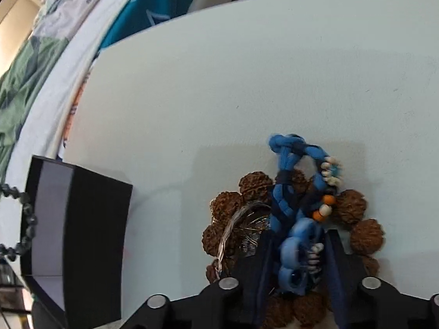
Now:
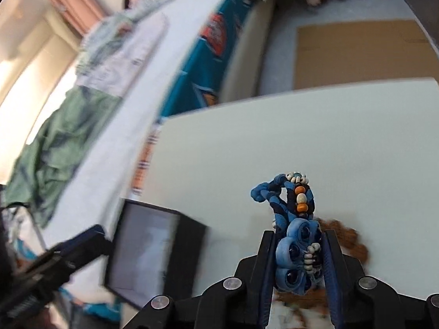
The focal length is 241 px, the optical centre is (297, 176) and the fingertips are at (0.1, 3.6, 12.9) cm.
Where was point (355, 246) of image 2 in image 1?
[362, 222]
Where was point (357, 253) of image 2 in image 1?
[363, 230]
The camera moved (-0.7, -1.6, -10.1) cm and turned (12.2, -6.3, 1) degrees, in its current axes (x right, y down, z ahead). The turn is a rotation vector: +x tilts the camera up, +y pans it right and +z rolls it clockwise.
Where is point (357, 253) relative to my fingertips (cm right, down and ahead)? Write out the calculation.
Match in image 1: (363, 230)
Lens distortion: small
Corrected for the turn = (363, 230) rotated by (-12.2, 6.3, -1) degrees = (400, 289)
Disparity in x = 400 - 357 = 43 px
Pixels from centre = 400 - 297 = 103 px
Depth = (focal length * move right - pixels from centre * move ahead) / disparity = (241 * (-0.7) - 103 * (-10.1)) / 43 = (-168.7 - (-1040.3)) / 43 = 871.6 / 43 = 20.3 cm
Right of the camera ≈ 5.4 cm
Down from the camera ≈ 6.9 cm
Offset = (right, down, depth) - fingertips = (5.4, 6.9, 20.3) - (0.1, 3.6, 12.9) = (5.3, 3.3, 7.4) cm
Between the fingers? no
